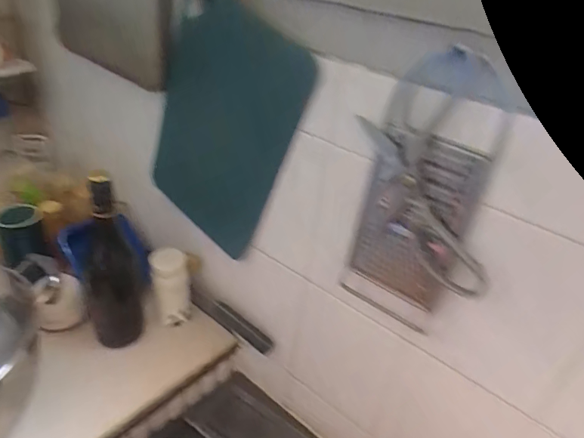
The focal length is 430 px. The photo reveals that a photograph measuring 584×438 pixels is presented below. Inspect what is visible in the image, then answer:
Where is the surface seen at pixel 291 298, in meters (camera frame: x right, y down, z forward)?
(-0.001, 0.116, 0.630)

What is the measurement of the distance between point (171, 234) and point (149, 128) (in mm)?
297

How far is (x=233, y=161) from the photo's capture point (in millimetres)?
946

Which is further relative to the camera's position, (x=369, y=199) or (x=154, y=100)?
(x=154, y=100)

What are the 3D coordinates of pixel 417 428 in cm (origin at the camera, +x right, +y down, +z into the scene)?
(16.7, 27.9, 57.5)

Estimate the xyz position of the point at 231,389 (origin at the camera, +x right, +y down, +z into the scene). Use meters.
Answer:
(-0.103, 0.291, 0.738)

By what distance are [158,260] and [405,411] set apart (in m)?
0.425

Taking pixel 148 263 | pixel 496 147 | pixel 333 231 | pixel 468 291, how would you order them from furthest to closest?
pixel 148 263 → pixel 333 231 → pixel 468 291 → pixel 496 147

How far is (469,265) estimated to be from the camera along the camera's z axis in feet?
1.360

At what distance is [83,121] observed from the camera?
83.2cm

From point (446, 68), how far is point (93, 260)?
0.597 m

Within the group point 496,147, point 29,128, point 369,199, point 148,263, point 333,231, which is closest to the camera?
point 496,147

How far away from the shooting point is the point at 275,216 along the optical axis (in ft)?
1.915

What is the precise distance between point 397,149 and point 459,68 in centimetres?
9.3

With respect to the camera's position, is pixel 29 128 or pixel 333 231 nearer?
pixel 333 231

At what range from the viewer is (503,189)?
0.387 meters

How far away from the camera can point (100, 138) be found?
0.876m

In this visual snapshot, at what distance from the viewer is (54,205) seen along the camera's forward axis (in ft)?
2.505

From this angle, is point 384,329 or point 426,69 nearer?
point 426,69

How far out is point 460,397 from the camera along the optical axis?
0.513 meters

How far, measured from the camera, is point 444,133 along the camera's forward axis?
0.398 metres

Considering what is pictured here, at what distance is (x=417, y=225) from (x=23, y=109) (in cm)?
83.3

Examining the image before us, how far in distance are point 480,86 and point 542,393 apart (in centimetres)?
31.5
